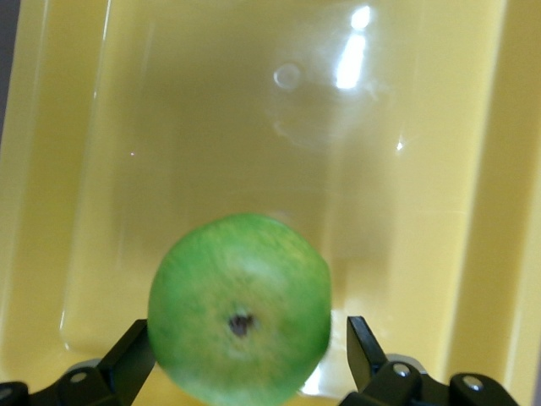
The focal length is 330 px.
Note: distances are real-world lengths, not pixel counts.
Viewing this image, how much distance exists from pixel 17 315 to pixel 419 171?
216 millimetres

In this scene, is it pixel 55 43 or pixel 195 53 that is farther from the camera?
pixel 195 53

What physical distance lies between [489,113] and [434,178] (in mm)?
45

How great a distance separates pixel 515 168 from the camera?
0.160 meters

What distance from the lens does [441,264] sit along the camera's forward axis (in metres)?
0.175

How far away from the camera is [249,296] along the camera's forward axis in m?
0.113

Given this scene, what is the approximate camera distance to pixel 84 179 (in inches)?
7.17

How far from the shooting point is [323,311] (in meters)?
0.120

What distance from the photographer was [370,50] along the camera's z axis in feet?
0.582

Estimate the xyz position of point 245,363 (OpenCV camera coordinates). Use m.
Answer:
(-0.009, 0.056, 0.114)

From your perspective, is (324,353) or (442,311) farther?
(442,311)

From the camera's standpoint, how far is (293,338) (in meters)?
0.114

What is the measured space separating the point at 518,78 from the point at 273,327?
0.171 meters

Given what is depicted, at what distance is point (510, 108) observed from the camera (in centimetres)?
16.6

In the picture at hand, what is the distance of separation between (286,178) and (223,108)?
0.052 meters

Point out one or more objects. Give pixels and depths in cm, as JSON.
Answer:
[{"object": "apple", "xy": [251, 352], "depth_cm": 11.4}]

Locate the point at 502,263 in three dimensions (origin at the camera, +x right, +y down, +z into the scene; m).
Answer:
(0.113, 0.029, 0.159)

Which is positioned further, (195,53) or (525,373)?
(195,53)
